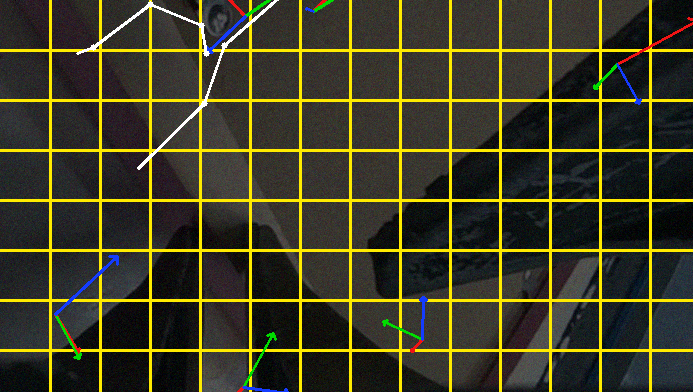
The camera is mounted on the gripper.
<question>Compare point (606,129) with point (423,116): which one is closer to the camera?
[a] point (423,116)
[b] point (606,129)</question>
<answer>[b]</answer>
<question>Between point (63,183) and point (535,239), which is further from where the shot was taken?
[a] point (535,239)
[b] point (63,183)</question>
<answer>[b]</answer>
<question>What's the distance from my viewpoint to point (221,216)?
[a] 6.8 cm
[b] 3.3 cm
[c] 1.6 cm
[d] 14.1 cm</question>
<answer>[d]</answer>
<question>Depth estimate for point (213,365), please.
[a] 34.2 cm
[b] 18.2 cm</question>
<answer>[b]</answer>
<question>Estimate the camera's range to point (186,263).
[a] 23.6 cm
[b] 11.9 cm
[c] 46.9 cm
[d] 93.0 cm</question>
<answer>[b]</answer>
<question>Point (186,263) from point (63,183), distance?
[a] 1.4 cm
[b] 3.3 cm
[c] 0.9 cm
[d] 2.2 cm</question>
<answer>[b]</answer>
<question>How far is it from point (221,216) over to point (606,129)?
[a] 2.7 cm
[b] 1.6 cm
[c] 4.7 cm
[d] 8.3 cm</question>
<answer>[d]</answer>
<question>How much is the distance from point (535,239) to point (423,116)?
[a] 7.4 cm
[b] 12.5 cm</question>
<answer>[b]</answer>
